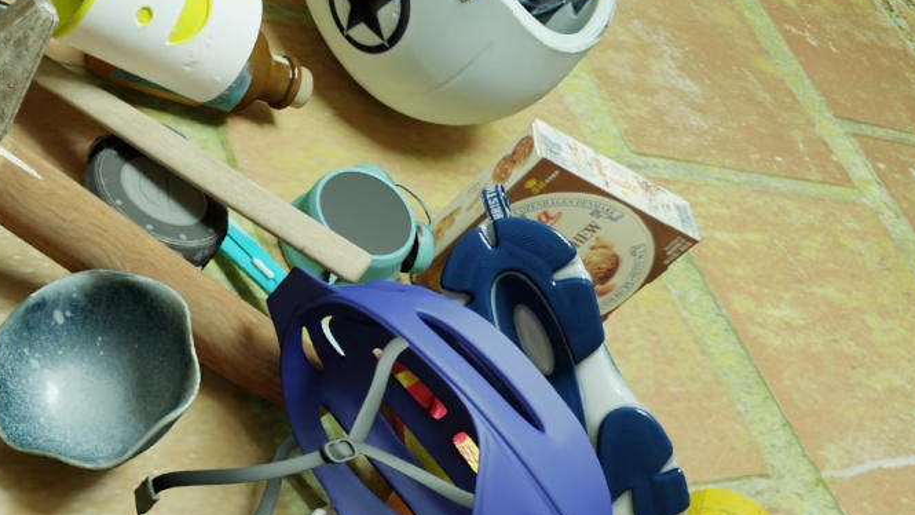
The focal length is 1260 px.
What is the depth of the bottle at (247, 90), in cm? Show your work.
Endpoints: (99, 77), (302, 64)
Real size: about 13.8 cm
Size in the image = sqrt((302 - 99)^2 + (77 - 64)^2) = 203 px
Depth = focal length * real size / size in the image = 1260 * 13.8 / 203 = 85.7 cm
